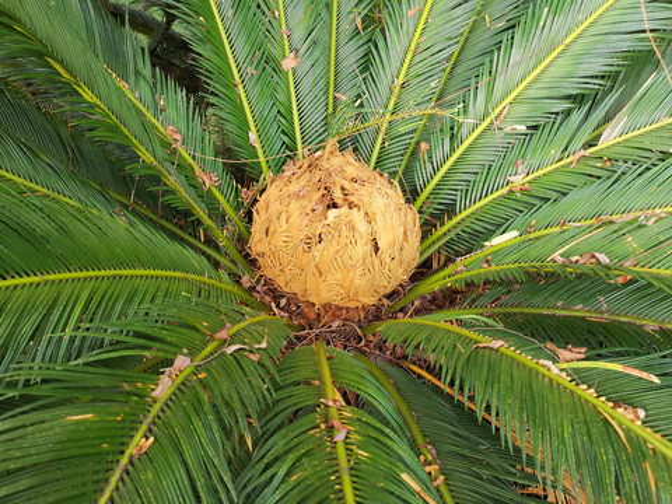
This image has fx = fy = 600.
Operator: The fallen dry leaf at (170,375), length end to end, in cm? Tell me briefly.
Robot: around 7.4cm
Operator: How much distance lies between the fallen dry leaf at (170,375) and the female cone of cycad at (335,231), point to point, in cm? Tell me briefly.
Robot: Roughly 42.7cm.
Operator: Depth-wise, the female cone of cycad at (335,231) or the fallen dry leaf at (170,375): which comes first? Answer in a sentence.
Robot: The fallen dry leaf is closer.
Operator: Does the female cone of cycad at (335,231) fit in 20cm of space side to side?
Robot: No.
